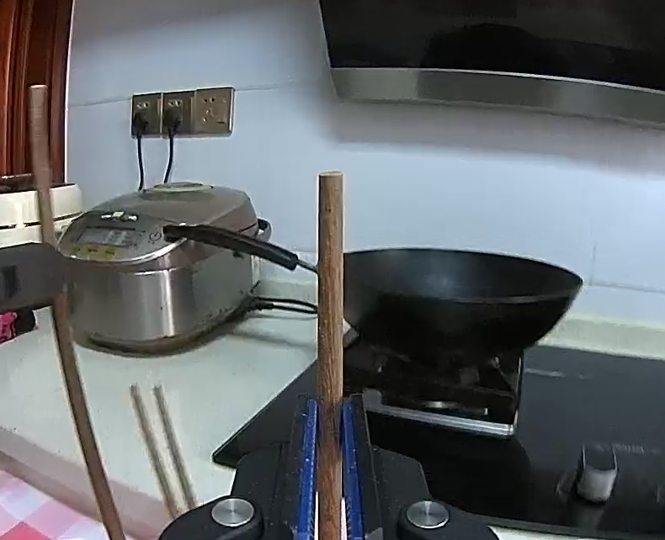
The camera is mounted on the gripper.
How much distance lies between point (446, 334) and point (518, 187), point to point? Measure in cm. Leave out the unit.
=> 42.7
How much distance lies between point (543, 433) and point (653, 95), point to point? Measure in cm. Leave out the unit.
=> 50.0
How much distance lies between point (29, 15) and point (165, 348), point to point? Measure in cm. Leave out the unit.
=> 97.0
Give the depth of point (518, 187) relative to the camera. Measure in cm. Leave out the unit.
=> 81.7
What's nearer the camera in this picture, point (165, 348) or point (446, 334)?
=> point (446, 334)
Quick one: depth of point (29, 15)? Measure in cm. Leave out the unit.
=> 103.0
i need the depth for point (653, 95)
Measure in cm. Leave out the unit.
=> 61.4
